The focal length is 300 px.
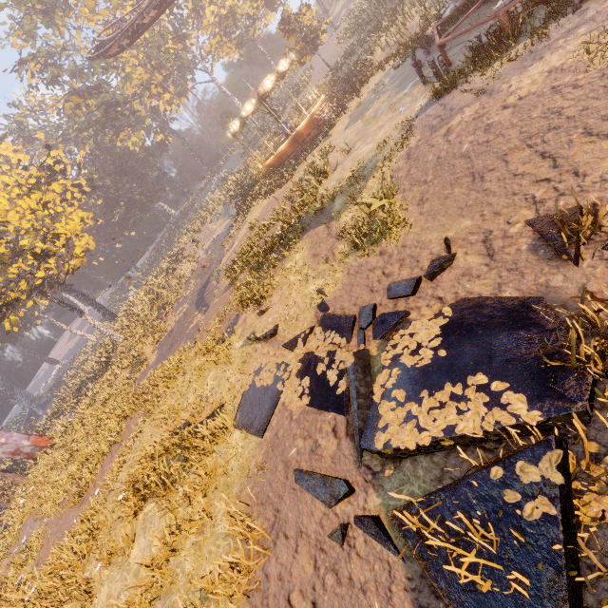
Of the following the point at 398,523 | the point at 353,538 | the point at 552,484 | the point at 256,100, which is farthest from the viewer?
the point at 256,100

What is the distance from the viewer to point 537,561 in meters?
2.18

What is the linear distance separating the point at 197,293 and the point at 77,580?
17.7m

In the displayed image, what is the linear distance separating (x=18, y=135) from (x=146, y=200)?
38.1 meters

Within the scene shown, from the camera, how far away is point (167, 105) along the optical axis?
5266 centimetres

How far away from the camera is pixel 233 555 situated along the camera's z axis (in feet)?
14.0

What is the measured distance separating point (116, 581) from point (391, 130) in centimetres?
1450

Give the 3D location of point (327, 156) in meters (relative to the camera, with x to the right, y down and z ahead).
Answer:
(1.23, -7.80, 16.05)

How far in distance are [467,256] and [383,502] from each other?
12.4 feet

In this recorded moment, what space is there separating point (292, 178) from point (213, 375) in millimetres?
15184

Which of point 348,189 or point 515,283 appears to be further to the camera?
point 348,189

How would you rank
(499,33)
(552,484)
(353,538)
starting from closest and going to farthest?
(552,484)
(353,538)
(499,33)

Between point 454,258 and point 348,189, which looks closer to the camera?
point 454,258

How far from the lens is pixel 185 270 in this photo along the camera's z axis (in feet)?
113

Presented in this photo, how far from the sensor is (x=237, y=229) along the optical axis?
979 inches

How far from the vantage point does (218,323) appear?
11562 mm

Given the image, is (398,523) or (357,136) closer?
(398,523)

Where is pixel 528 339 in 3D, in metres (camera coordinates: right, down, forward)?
(2.50, 0.40, 3.38)

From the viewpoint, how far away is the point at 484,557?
96.8 inches

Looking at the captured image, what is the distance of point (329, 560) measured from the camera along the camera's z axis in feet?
11.8

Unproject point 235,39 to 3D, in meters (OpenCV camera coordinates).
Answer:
(-11.38, -43.71, 50.22)

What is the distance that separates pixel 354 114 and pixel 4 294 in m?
23.5

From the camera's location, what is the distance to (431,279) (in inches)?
203
